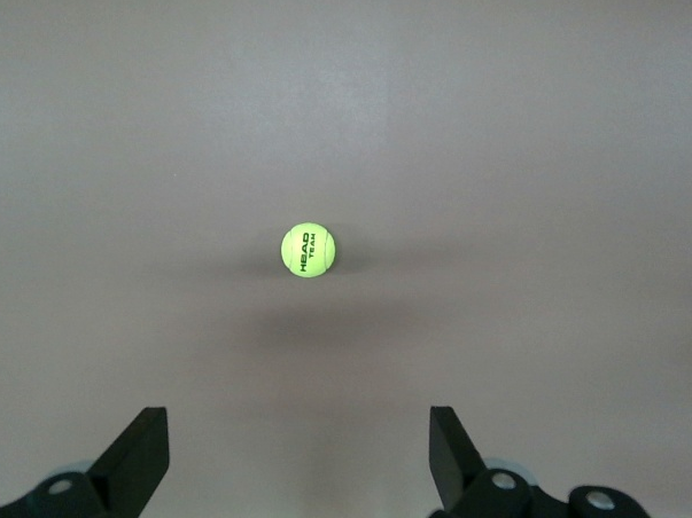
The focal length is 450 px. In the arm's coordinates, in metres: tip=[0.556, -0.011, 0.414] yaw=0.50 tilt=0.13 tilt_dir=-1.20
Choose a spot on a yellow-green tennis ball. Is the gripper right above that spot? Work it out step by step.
Yellow-green tennis ball: at (308, 245)
Spot straight below the gripper: (324, 232)
Error right in the image ~ -0.018 m
Error up in the image ~ -0.013 m
Image right, in the arm's axes = (cos(yaw), sin(yaw)) = (cos(0.50), sin(0.50)) = (0.878, 0.479)
Image up, in the arm's axes = (-sin(yaw), cos(yaw)) = (-0.479, 0.878)
Move = error right * image right + error up * image up = -0.018 * (0.878, 0.479) + (-0.013) * (-0.479, 0.878) = (-0.010, -0.020) m
Goal = tip + move = (0.556, -0.011) + (-0.010, -0.020) = (0.546, -0.031) m
Distance to move = sqrt((-0.010)**2 + (-0.020)**2) = 0.022 m
Lined up (within 0.02 m)? 0.022 >= 0.02, so no
